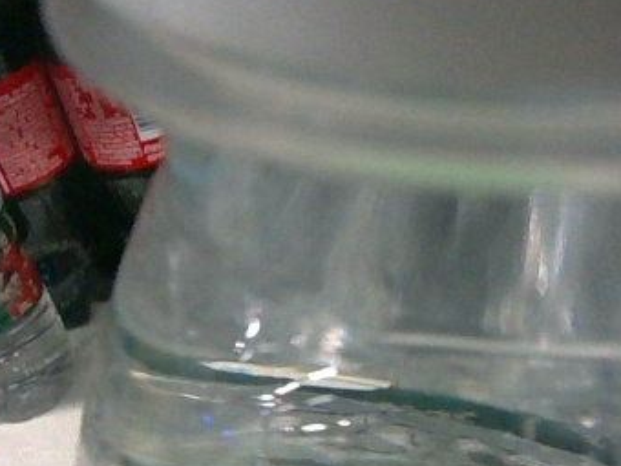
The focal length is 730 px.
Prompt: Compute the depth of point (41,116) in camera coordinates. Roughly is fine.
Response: around 15 inches

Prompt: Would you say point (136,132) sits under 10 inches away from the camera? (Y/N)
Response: N

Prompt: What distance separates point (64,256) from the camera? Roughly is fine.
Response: around 17 inches

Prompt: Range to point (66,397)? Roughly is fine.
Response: around 16 inches

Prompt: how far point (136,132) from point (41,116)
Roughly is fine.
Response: around 2 inches

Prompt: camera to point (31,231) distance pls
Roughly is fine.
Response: around 16 inches

